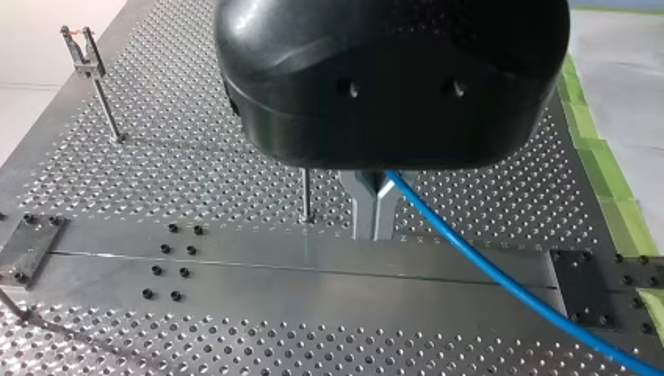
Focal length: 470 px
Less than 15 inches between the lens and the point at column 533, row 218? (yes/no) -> No.
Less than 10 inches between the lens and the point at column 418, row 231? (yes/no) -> No.
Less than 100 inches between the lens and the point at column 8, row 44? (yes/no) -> Yes.
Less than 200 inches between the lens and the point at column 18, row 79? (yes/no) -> Yes.
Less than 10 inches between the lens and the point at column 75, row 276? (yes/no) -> No.
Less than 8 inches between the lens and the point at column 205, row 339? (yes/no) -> No.
